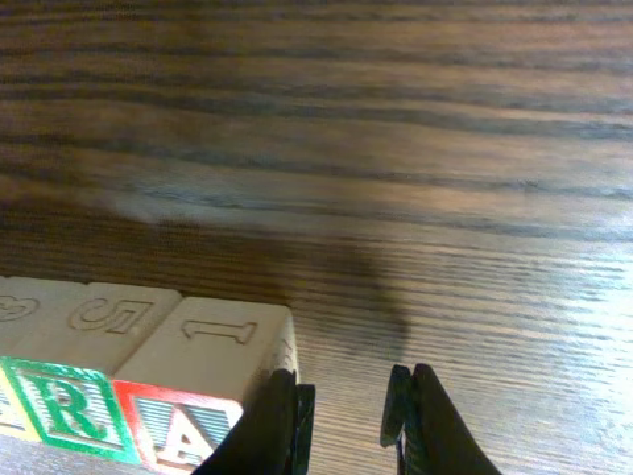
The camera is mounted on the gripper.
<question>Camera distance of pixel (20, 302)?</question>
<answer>Somewhere near 4.5 in.</answer>
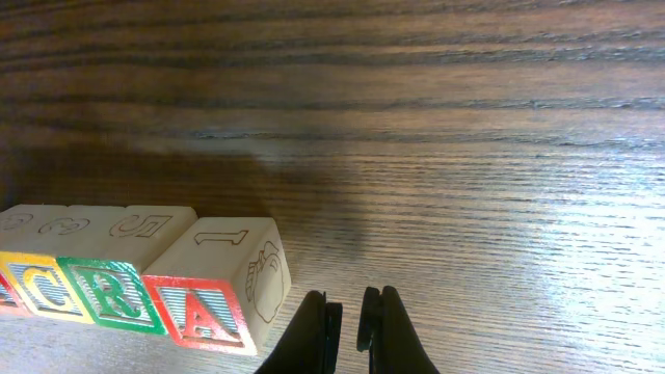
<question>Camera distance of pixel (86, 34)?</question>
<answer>Somewhere near 3.9 in.</answer>
